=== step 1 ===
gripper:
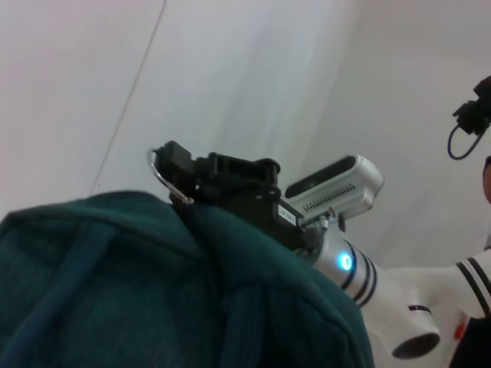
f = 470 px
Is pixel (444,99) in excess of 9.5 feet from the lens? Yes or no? No.
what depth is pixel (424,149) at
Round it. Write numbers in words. Five feet.
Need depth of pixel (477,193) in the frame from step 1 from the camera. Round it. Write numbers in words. Five feet.
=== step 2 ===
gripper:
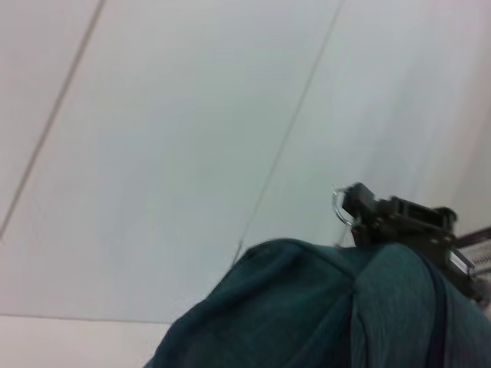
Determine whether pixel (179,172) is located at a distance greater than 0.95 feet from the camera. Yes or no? Yes.
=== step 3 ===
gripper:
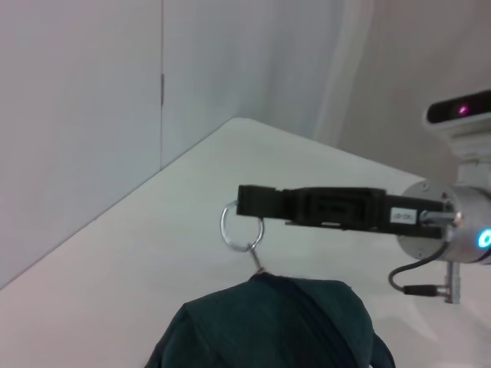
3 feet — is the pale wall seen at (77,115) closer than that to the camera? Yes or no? Yes.
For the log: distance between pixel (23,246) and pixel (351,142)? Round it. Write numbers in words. Four feet.
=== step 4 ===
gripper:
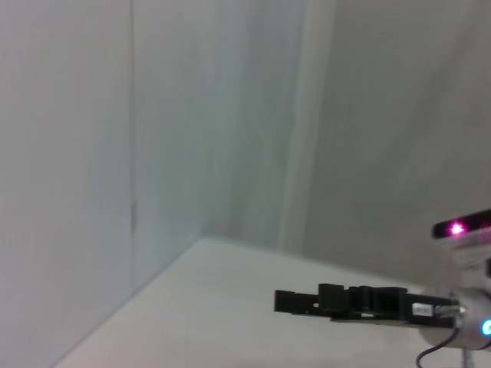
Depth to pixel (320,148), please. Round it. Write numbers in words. Five feet.
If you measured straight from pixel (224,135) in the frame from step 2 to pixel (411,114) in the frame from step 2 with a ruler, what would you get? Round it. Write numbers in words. Two feet.
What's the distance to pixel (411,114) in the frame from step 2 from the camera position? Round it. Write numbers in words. Three feet.
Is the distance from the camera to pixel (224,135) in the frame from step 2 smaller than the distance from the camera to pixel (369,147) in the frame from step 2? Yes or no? Yes.
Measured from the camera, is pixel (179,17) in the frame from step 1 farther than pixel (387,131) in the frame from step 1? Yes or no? No.
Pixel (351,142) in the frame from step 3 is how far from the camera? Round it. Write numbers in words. Five feet.
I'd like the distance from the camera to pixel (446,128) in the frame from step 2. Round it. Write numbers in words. Four feet.
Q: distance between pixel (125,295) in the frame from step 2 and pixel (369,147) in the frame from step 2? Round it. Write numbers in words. Two feet.
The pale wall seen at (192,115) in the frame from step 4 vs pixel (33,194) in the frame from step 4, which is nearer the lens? Pixel (33,194) in the frame from step 4.
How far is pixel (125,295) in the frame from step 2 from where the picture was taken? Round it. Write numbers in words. Two feet.
